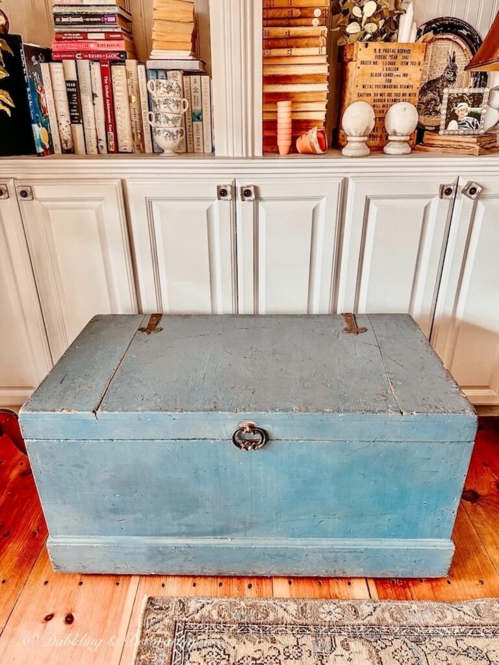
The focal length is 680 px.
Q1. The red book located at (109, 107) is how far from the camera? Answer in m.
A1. 1.716 metres

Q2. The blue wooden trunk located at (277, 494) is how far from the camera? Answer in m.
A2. 1.477 metres

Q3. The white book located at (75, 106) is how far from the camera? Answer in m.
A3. 1.715 metres

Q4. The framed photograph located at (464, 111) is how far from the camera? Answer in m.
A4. 1.690 metres

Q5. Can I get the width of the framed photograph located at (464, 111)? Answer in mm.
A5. 121 millimetres

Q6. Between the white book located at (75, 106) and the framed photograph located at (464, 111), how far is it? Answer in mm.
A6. 973 millimetres

